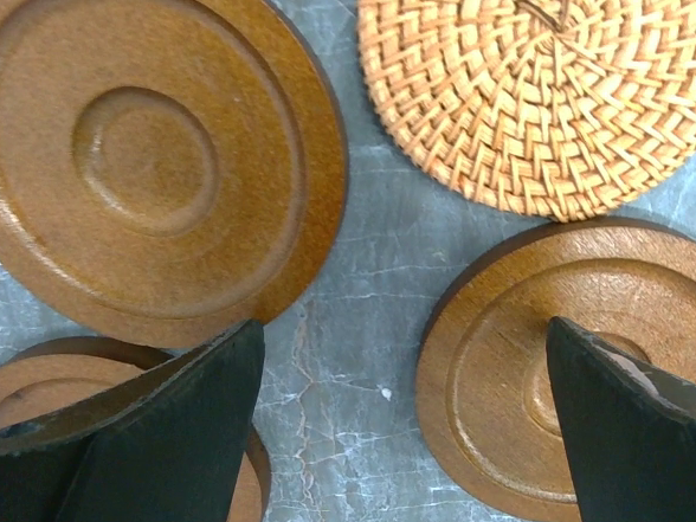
Q1. How do point 336,259 and point 261,500 compare, which is closer to the camera?
A1. point 336,259

Q2. I'm checking: point 229,91 further than 7 inches from the camera? True or false?
A2. false

Q3. Along the optical axis, what's the offset from point 397,71 to point 127,227? Give it in inches.
A3. 1.0 inches

